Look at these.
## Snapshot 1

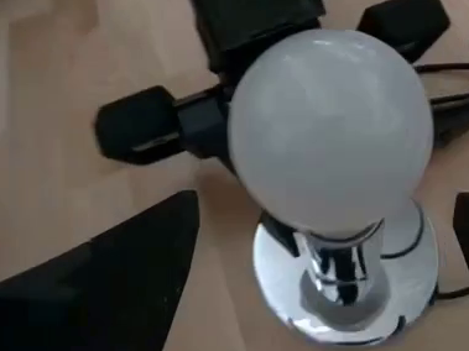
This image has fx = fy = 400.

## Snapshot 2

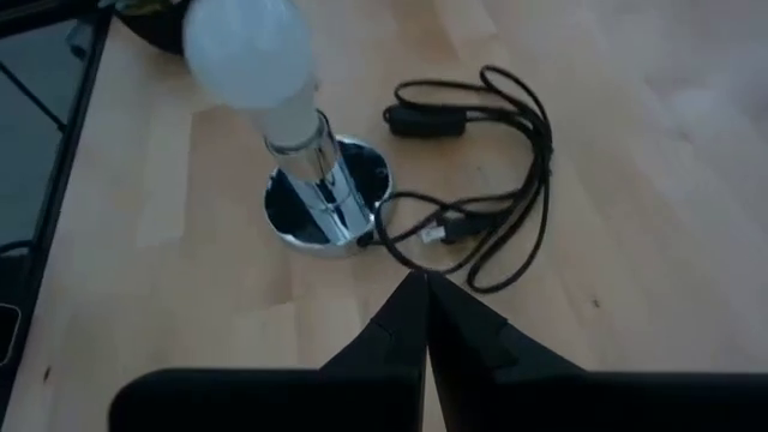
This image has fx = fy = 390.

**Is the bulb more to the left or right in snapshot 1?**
Right.

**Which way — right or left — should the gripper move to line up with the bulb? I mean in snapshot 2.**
Left.

